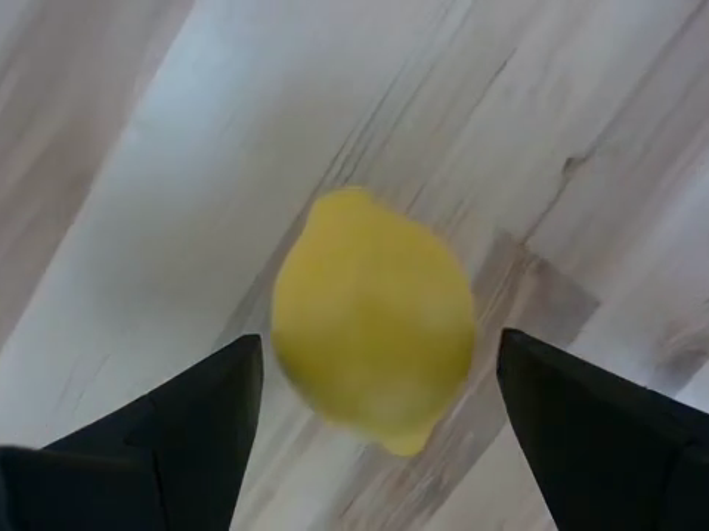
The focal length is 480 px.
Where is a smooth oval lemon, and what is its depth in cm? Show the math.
Location: (372, 320)
Edge pixels: (279, 270), (468, 369)
Span in pixels = √((468 - 279)² + (369 - 270)²) = 213 px
Actual span ≈ 4.4 cm
Distance from the camera = focal length · actual span / span in pixels = 480 · 4.4 / 213 = 9.9 cm
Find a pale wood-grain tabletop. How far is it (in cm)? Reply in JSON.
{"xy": [33, 192], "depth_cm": 11.0}
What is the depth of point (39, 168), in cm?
10.9
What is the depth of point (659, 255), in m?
0.136
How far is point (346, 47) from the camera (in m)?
0.110
